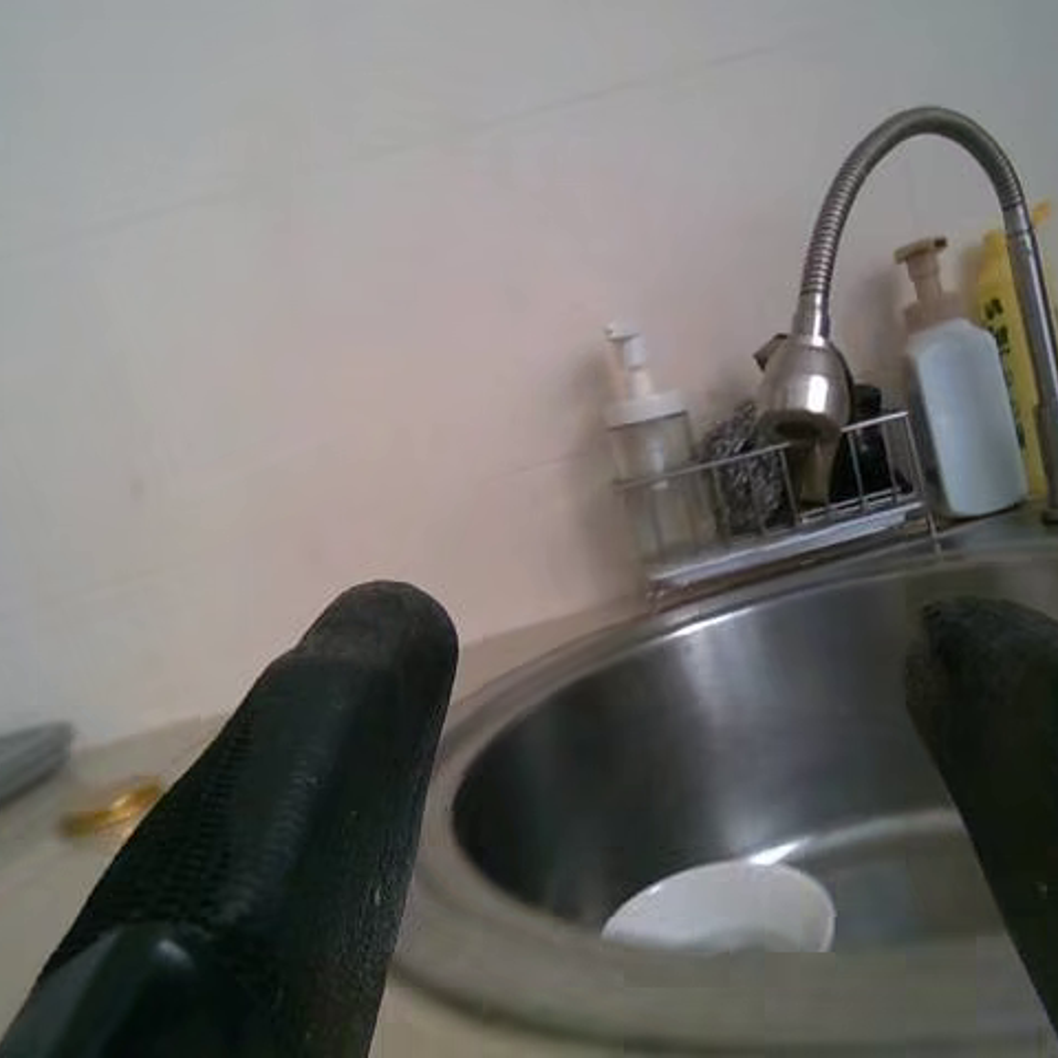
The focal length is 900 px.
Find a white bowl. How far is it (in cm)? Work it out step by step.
Pixel: (717, 904)
Edges: (619, 906), (833, 901)
Span in pixels = sqrt((833 - 619)^2 + (906 - 901)^2) = 214 px
Physical span ≈ 11.9 cm
Depth = focal length * physical span / span in pixels = 900 * 11.9 / 214 = 50.0 cm
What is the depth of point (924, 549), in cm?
59.2
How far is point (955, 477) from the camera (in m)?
0.625
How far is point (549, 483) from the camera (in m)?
0.661
